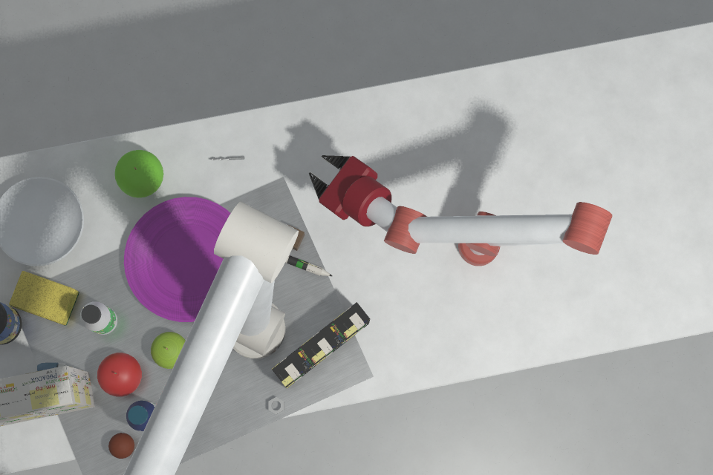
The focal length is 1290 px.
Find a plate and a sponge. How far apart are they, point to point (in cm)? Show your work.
Plate: pixel (174, 256), depth: about 222.1 cm
Sponge: pixel (44, 297), depth: about 217.1 cm
Gap in the image plane: about 22.4 cm
Depth gap = 222.1 - 217.1 = 5.0 cm
Total distance = sqrt(gap in the image plane^2 + depth gap^2) = sqrt(22.4^2 + 5.0^2) = 23.0 cm
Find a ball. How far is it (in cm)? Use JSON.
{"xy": [121, 445], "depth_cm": 213.1}
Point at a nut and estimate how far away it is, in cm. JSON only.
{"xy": [270, 405], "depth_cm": 217.4}
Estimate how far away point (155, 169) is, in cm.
218.7
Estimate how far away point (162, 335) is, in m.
2.159
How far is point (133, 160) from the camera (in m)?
2.178
